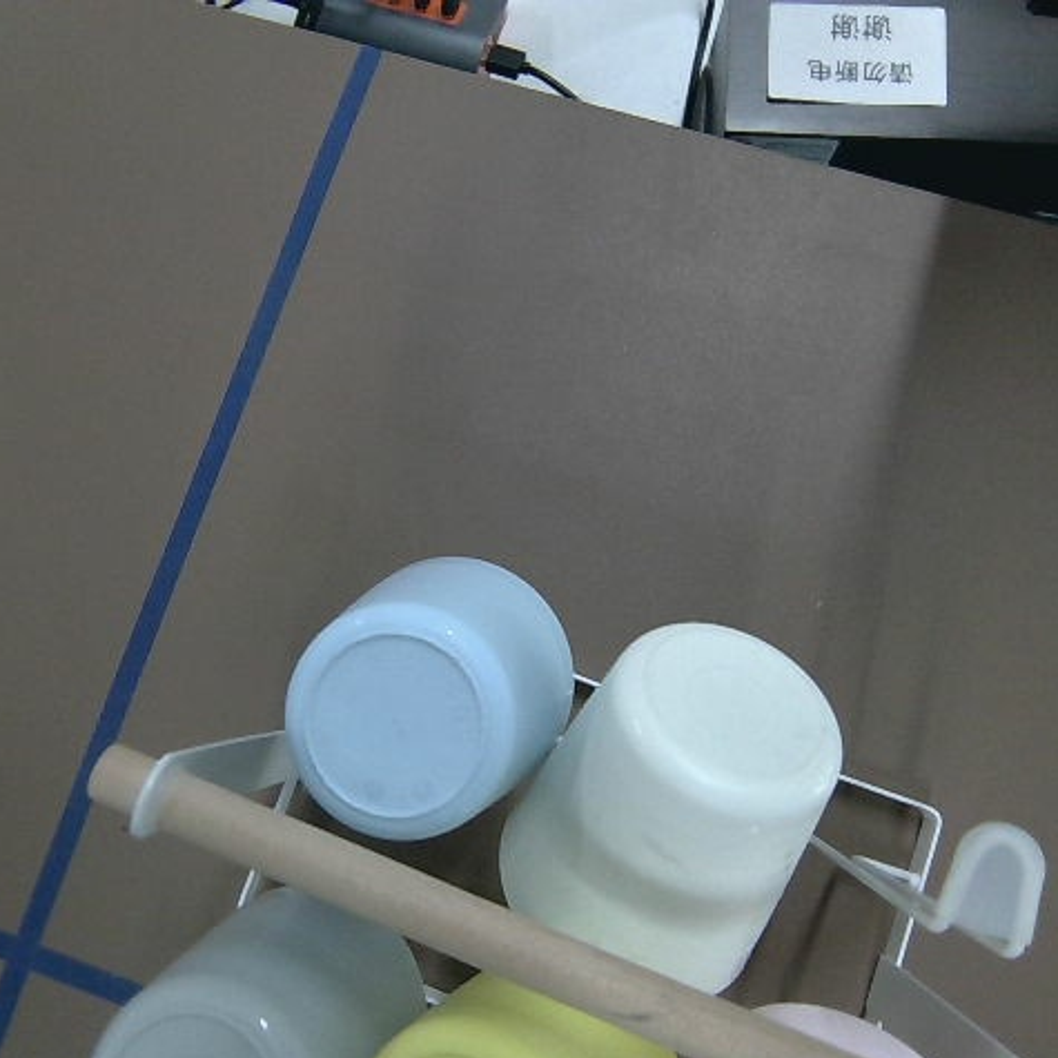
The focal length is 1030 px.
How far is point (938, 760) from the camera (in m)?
0.385
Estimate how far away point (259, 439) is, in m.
0.424
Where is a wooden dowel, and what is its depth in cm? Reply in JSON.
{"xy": [479, 934], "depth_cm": 22.1}
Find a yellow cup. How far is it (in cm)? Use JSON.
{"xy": [495, 1023], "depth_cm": 24.2}
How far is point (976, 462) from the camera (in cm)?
40.2
